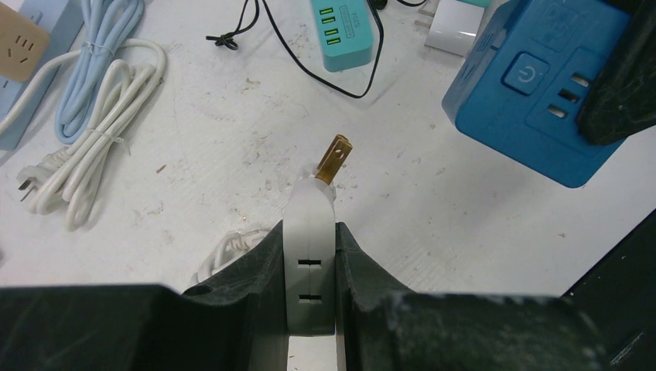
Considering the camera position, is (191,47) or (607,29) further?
(191,47)

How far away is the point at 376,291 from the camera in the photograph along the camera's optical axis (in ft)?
0.11

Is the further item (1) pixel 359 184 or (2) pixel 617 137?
(1) pixel 359 184

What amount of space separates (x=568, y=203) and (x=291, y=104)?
28.2cm

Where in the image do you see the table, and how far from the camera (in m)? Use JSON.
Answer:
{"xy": [232, 124], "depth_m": 0.338}

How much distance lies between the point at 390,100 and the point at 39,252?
386 millimetres

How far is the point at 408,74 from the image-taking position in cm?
33.3

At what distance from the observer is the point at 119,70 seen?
31.0 centimetres

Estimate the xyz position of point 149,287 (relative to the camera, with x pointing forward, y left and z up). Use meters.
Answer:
(0.034, 0.018, -0.010)

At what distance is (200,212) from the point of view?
0.33 meters

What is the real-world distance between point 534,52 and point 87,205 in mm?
380

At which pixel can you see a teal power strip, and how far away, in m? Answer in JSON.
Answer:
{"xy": [340, 31], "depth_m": 0.310}

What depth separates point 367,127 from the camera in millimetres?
330

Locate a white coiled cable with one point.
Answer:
[85, 170]

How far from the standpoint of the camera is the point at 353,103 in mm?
333

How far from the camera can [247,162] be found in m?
0.33

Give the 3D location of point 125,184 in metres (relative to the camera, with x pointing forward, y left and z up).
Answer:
(0.338, 0.204, 0.005)

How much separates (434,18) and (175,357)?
0.35 metres

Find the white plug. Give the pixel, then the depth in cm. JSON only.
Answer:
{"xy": [309, 202], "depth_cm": 10.7}

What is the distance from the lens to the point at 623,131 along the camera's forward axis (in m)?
0.12

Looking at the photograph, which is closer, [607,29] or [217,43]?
[607,29]
